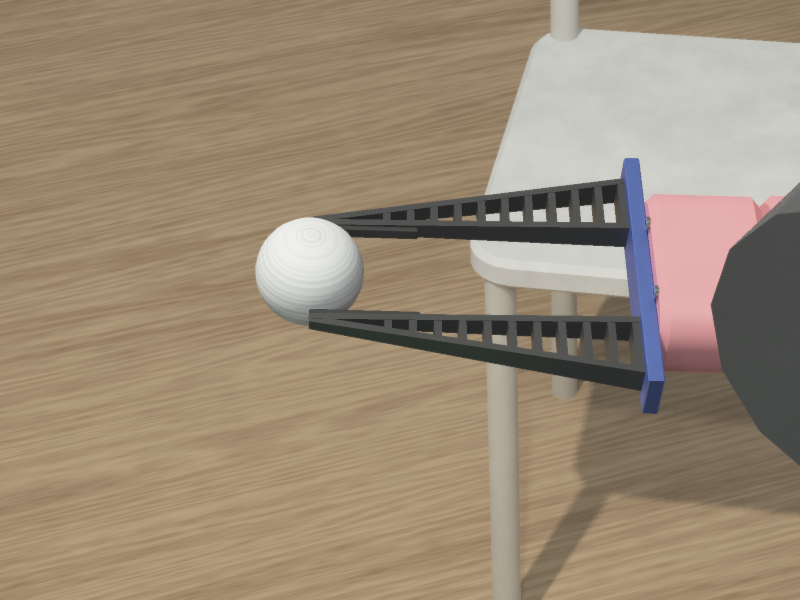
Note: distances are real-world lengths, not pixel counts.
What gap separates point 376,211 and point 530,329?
0.254ft

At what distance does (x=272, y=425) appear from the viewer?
2526 millimetres

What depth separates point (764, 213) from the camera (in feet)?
2.75

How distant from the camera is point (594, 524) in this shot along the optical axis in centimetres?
237.1

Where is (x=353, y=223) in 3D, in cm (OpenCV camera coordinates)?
(-1.7, -2.9, 84.6)

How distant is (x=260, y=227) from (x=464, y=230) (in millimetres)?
2005

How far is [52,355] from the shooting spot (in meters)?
2.65

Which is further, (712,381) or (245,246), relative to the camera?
(245,246)

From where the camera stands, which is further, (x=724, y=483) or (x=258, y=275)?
(x=724, y=483)

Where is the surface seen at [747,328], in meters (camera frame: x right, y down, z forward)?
(0.098, 0.008, 0.639)

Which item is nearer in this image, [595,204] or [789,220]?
[789,220]

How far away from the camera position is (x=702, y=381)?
2556 mm

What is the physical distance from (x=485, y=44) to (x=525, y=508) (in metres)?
0.98

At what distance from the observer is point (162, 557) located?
2.36 m

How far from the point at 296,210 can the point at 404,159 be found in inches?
6.93

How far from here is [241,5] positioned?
10.856 ft

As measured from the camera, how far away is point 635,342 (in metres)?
0.81

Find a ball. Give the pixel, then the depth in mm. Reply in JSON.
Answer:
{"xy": [308, 269], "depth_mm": 813}
